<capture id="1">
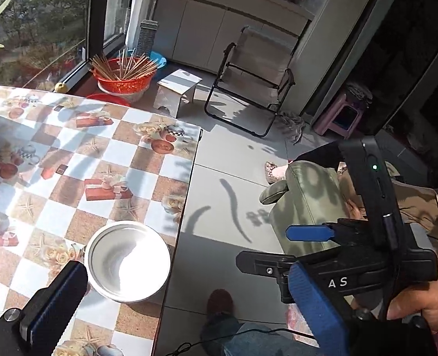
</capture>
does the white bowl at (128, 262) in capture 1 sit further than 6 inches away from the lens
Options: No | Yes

Yes

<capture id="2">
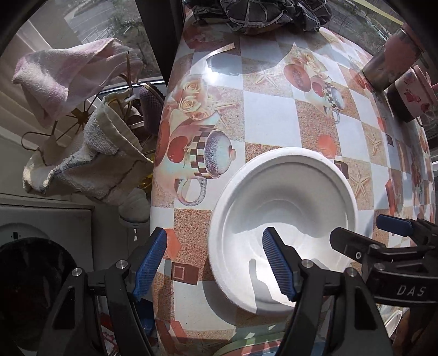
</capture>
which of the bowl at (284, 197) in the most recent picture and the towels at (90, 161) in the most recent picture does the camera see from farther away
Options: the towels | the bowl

the towels

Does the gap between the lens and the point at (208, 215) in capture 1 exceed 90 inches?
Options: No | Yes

No

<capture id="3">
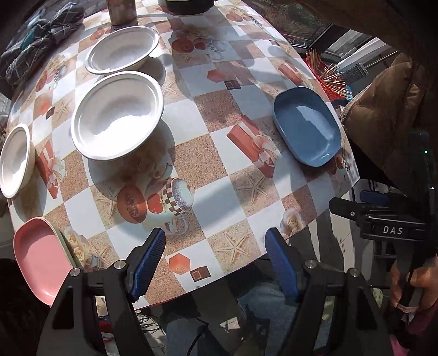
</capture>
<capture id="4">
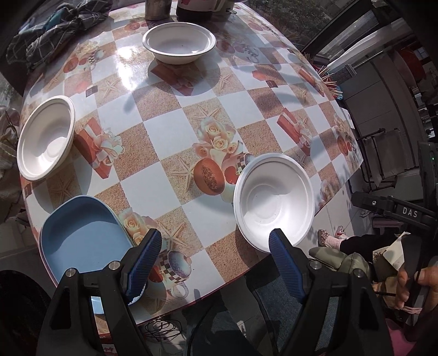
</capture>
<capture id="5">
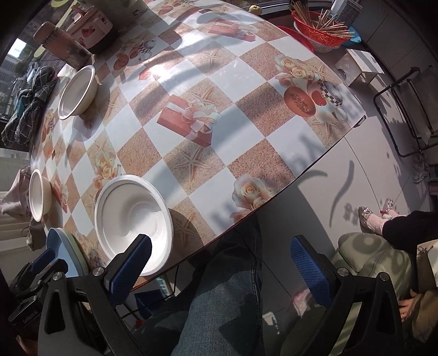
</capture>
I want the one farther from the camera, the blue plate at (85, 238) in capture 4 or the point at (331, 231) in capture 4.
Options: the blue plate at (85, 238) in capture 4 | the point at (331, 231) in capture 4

the point at (331, 231) in capture 4

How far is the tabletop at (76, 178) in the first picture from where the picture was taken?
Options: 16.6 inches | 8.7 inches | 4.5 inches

16.6 inches

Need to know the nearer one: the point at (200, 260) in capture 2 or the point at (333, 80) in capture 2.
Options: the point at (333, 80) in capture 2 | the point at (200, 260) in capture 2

the point at (200, 260) in capture 2

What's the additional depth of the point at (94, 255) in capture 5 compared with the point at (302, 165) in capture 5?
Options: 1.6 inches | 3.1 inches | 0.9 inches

1.6 inches

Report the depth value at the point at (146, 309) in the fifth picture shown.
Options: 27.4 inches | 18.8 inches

27.4 inches

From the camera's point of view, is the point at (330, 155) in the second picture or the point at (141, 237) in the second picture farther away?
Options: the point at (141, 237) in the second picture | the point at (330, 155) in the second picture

the point at (141, 237) in the second picture

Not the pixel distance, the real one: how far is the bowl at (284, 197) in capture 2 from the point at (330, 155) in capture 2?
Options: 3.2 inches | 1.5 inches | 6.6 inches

3.2 inches

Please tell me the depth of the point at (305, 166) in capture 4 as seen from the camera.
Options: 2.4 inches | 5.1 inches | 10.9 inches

10.9 inches

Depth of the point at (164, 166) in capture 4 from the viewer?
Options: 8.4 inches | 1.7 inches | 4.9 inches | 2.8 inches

8.4 inches

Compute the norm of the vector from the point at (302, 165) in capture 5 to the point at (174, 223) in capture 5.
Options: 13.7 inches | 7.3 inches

7.3 inches

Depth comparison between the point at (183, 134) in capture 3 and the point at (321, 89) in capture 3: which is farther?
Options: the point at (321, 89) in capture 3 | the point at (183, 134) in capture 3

the point at (321, 89) in capture 3

